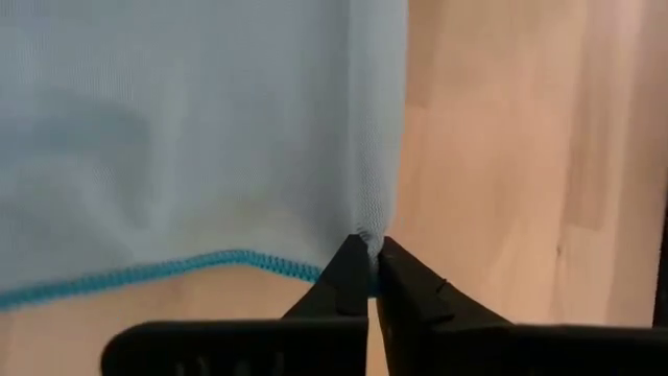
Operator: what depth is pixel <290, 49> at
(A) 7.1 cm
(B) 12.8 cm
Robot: B
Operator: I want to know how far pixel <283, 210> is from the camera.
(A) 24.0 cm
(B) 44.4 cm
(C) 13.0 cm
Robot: C
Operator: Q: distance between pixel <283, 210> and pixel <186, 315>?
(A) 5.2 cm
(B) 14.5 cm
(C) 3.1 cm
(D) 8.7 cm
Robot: A
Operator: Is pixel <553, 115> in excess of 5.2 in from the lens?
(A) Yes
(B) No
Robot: A
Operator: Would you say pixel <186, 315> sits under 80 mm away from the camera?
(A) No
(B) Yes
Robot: A
